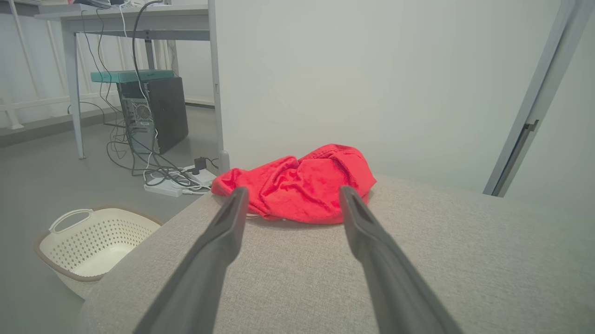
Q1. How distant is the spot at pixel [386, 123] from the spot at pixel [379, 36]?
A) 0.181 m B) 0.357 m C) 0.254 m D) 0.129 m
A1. C

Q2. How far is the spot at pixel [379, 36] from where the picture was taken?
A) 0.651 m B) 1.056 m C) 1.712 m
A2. A

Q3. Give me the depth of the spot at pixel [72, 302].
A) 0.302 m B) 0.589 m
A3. B

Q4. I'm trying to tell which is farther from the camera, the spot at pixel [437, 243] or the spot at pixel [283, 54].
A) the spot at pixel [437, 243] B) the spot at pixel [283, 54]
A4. B

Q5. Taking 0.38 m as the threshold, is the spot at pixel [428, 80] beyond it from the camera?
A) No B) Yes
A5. B

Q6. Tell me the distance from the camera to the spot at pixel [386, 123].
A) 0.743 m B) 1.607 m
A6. A

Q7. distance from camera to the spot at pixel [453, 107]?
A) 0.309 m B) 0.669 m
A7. B

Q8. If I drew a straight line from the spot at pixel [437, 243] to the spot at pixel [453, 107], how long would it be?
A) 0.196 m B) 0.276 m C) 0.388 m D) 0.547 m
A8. D

